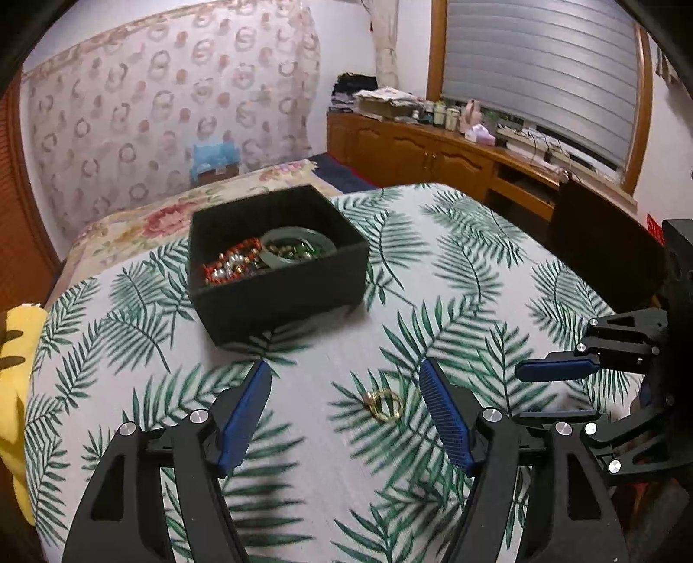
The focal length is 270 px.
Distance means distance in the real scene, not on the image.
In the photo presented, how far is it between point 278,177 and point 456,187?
3.041 ft

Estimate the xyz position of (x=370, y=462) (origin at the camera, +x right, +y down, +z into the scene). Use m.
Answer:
(0.014, 0.096, 0.131)

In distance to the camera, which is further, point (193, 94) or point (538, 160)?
point (193, 94)

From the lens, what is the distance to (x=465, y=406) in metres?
0.081

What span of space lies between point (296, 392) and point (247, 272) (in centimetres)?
9.8

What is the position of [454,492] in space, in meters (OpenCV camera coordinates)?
(0.063, 0.115, 0.114)

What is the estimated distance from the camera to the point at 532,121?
105.2 centimetres

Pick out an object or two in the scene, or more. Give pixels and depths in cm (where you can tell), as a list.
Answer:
- floral bed [151, 221]: 90.1 cm
- yellow plush toy [17, 389]
- wooden cabinet [429, 150]: 130.4 cm
- green bangle [299, 247]
- black open box [277, 277]: 16.6 cm
- leaf-print cloth [455, 269]: 26.0 cm

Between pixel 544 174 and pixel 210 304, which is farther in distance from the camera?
pixel 544 174

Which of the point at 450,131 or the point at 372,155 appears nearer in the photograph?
the point at 450,131

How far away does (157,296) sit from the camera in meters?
0.217

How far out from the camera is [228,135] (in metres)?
1.591

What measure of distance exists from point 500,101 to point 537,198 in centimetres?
84.0

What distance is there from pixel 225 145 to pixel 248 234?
187.8 centimetres

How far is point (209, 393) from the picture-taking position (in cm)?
15.5

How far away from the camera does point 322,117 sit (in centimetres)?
190.2

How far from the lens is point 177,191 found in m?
1.603

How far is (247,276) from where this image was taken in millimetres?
156
